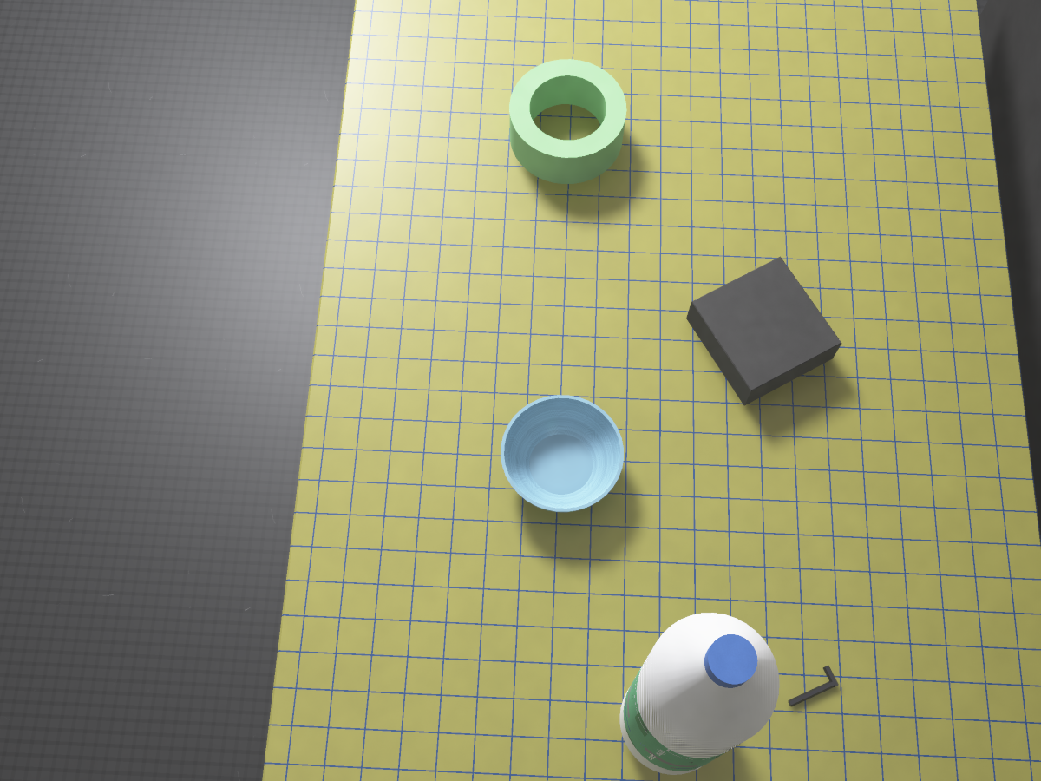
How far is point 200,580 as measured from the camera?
1.703 m

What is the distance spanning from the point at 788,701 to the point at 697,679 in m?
0.300

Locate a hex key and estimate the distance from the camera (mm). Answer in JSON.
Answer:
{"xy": [817, 689], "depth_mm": 1024}

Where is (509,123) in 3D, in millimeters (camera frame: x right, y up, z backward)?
(-11, 268, -1213)

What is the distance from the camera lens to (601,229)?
1195mm

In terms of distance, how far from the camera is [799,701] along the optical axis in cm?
102.1

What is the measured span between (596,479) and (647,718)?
28.7 cm

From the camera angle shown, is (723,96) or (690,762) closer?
(690,762)

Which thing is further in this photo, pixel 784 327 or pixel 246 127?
pixel 246 127

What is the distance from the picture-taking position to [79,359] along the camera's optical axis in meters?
1.828

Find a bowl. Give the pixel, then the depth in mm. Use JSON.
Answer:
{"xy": [562, 453], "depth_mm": 1103}

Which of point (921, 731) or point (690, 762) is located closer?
point (690, 762)

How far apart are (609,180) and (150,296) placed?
0.932 meters

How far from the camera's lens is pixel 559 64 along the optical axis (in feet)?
3.969

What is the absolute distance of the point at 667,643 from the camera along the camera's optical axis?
31.48 inches

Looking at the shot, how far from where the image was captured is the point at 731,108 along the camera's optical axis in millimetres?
1248

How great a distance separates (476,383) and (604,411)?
129 millimetres

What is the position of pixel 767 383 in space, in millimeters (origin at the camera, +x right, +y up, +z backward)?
(224, 6, -1097)

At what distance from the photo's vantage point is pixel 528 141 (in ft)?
3.859
